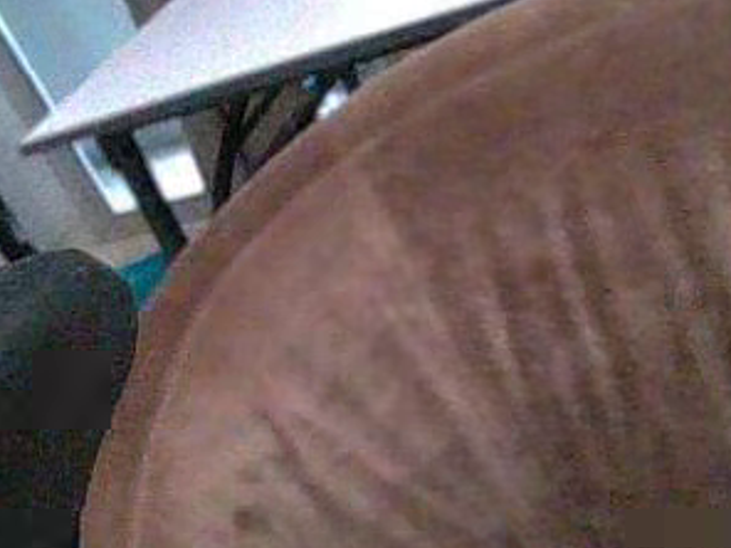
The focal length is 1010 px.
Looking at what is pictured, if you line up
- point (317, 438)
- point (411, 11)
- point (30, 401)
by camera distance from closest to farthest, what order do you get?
point (30, 401) → point (317, 438) → point (411, 11)

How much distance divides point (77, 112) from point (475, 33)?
0.45m

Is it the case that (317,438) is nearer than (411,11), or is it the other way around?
(317,438)

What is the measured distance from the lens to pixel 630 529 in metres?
0.68

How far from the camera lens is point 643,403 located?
0.64 meters

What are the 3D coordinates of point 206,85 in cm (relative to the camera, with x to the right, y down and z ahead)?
(-13.8, -16.4, 86.8)

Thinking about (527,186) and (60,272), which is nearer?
(60,272)

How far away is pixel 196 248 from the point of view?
69.4 centimetres

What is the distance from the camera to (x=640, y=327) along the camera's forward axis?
2.041ft

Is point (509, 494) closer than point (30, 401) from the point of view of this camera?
No

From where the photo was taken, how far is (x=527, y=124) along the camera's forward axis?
2.088 ft

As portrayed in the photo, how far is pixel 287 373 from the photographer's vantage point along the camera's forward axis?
0.63 m

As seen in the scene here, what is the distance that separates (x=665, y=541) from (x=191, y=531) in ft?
1.03

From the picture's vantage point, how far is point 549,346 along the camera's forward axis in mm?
641

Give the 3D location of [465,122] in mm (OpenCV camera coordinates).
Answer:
(65, -98, 652)

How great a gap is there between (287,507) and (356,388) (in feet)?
0.28

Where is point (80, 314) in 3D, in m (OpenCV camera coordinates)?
(-0.025, 0.004, 0.088)

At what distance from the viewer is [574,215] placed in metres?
0.62

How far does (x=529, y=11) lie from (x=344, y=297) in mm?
230

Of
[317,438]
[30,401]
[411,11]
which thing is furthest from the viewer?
[411,11]

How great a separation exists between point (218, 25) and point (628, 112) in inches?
21.07

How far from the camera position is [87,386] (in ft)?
0.29

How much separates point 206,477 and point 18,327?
54.6 cm
